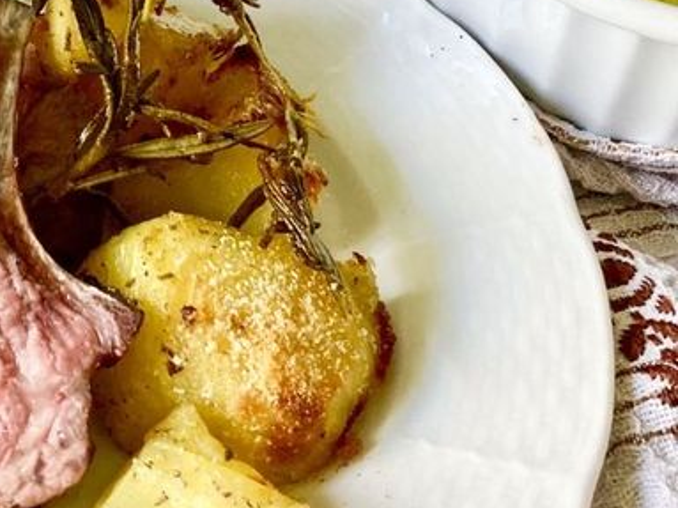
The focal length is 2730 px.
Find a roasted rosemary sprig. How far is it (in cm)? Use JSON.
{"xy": [170, 123], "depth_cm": 59.4}
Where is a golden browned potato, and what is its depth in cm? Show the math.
Location: (241, 340)
Edge pixels: (85, 266), (370, 390)
Size in the image = √((370 - 85)² + (390 - 266)²) = 311 px
Actual size ≈ 6.2 cm
Distance from the camera = focal length · actual size / size in the image = 2730 · 6.2 / 311 = 54.4 cm
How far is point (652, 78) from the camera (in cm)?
61.0
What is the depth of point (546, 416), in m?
0.550
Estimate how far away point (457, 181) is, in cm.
60.4
